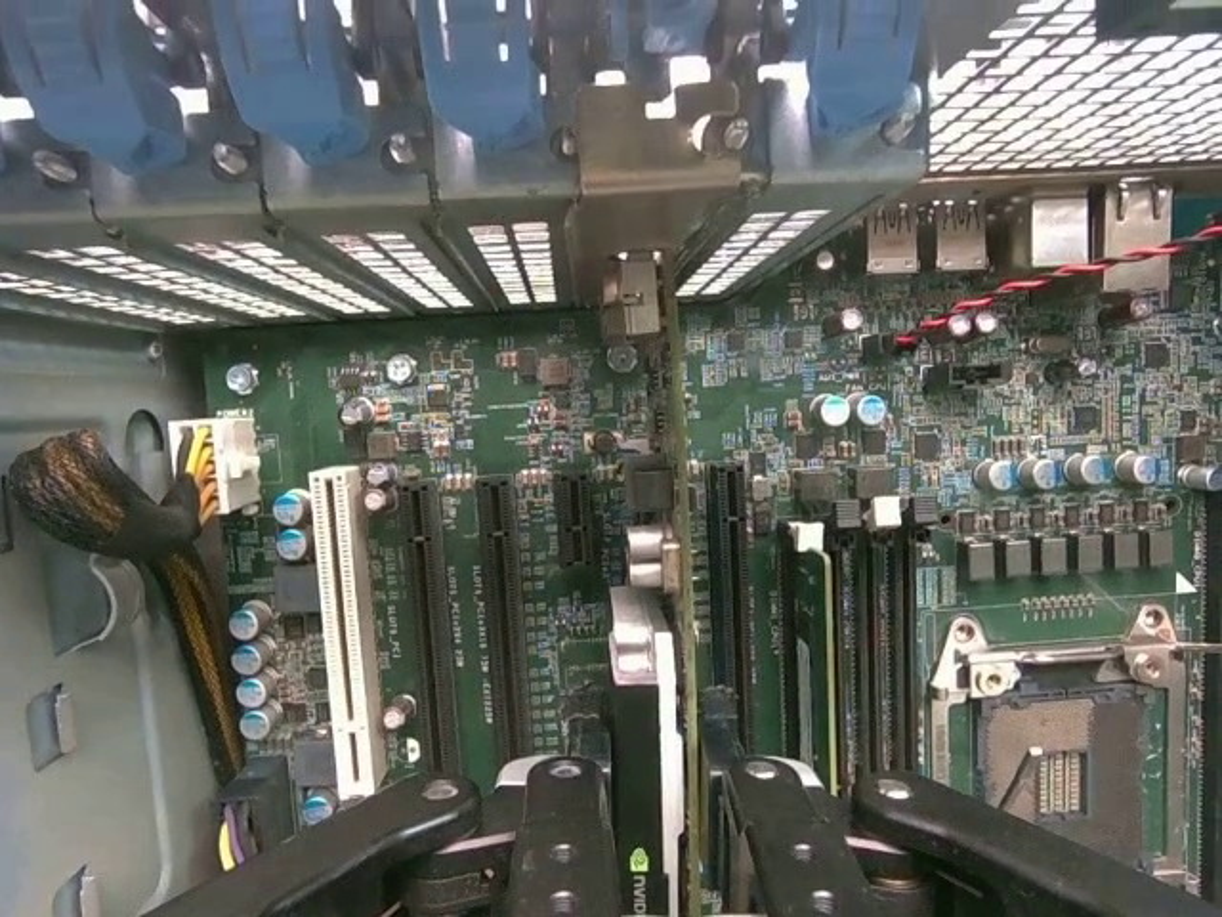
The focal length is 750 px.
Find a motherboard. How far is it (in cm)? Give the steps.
Position in the image: (951, 549)
Edges: (225, 532), (1204, 569)
Apparent size = sqrt((1204 - 225)**2 + (569 - 532)**2) = 980 px
Actual size ~ 27.5 cm
Depth = focal length * actual size / apparent size = 750 * 27.5 / 980 = 21.0 cm
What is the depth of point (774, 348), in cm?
20.4
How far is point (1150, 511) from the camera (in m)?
0.212
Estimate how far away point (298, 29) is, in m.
0.073
